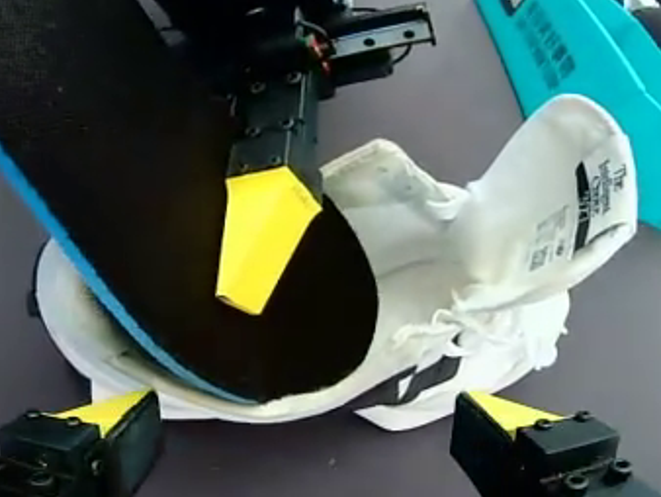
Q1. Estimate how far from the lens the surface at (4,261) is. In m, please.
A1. 0.176 m

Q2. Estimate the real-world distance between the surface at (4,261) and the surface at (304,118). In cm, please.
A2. 18.6 cm

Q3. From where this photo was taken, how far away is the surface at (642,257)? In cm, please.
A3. 39.4 cm

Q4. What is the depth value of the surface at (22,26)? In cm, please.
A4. 5.3 cm

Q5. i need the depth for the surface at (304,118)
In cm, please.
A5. 12.3 cm

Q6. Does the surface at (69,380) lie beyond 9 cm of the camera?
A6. yes

